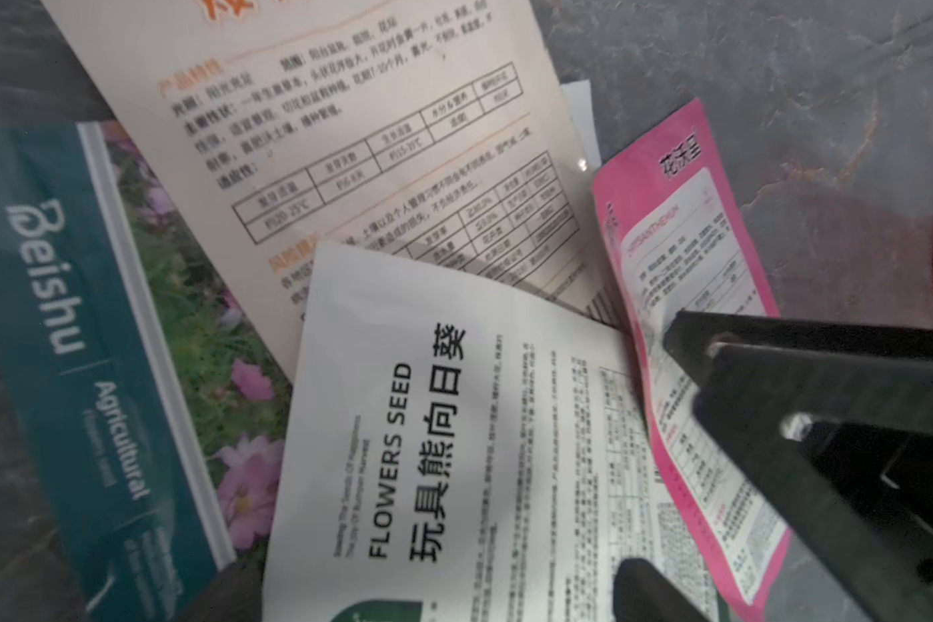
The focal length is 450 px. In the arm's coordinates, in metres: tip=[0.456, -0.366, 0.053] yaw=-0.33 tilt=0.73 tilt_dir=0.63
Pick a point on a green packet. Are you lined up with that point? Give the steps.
Green packet: pixel (145, 381)
Spot straight below the gripper: (408, 569)
Gap right in the image ~ -0.055 m
Gap up in the image ~ 0.041 m
Image right, in the arm's axes = (cos(yaw), sin(yaw)) = (cos(-0.33), sin(-0.33)) = (0.946, -0.324)
Image up, in the arm's axes = (-sin(yaw), cos(yaw)) = (0.324, 0.946)
Move = gap right * image right + gap up * image up = -0.055 * (0.946, -0.324) + 0.041 * (0.324, 0.946) = (-0.039, 0.057) m
Target = tip + move = (0.456, -0.366) + (-0.039, 0.057) = (0.417, -0.309) m
Length of the move = sqrt((-0.039)**2 + 0.057**2) = 0.069 m
Lined up (within 0.02 m)? 0.069 >= 0.02, so no
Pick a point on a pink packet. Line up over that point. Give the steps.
Pink packet: pixel (679, 245)
Spot straight below the gripper: (408, 569)
Gap right in the image ~ 0.118 m
Gap up in the image ~ 0.090 m
Image right, in the arm's axes = (cos(yaw), sin(yaw)) = (cos(-0.33), sin(-0.33)) = (0.946, -0.324)
Image up, in the arm's axes = (-sin(yaw), cos(yaw)) = (0.324, 0.946)
Move = gap right * image right + gap up * image up = 0.118 * (0.946, -0.324) + 0.090 * (0.324, 0.946) = (0.141, 0.047) m
Target = tip + move = (0.456, -0.366) + (0.141, 0.047) = (0.597, -0.319) m
Length of the move = sqrt(0.141**2 + 0.047**2) = 0.149 m
Already lined up (within 0.02 m)? 0.149 >= 0.02, so no
